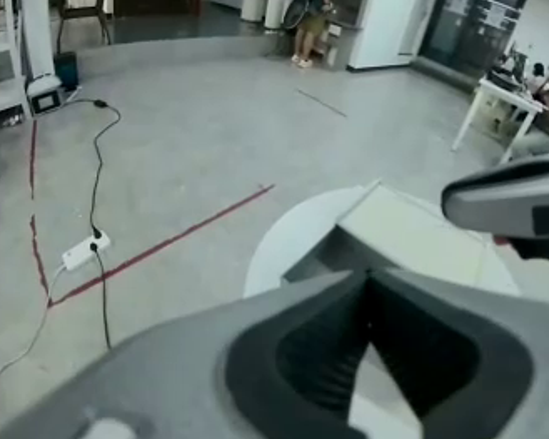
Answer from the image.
How far do you reckon the surface at column 212, row 9 is from the surface at column 174, row 89? Reply in plain English.
Roughly 345 centimetres in a straight line.

Along the viewing direction, how far away is the surface at column 424, row 72? Reply in plain English.
About 392 centimetres from the camera.

Which is closer to where the photo was taken from, the surface at column 212, row 9 or the surface at column 191, row 72? Reply in plain English.
The surface at column 191, row 72 is the nearer one.

What's the range from the camera to the surface at column 232, row 244? Reply in plain English.
The depth is 126 centimetres.

Measured from the camera, is the surface at column 174, row 89 farther than the surface at column 246, row 151? Write 1 for yes and 0 for no.
1

Give me the depth of the surface at column 406, row 234. Reply in plain English.
Estimated at 39 centimetres.

Roughly how far is the surface at column 406, row 234 from the surface at column 232, row 244 in the actual scene? Reply in plain English.
That's roughly 96 centimetres.

